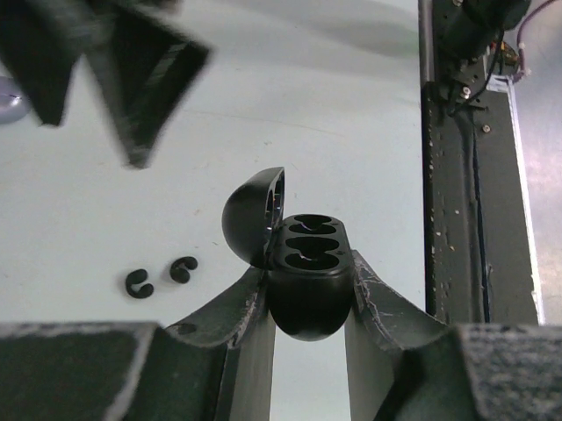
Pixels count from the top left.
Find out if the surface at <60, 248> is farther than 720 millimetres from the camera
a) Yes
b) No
b) No

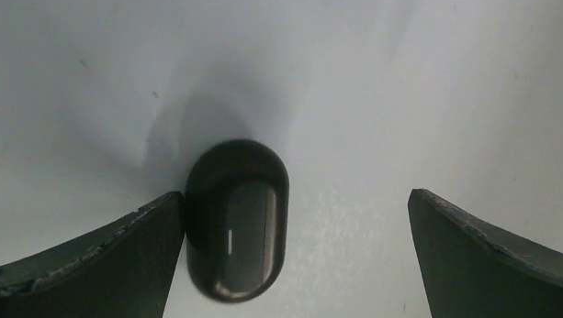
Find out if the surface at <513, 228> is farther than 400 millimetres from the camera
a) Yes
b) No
b) No

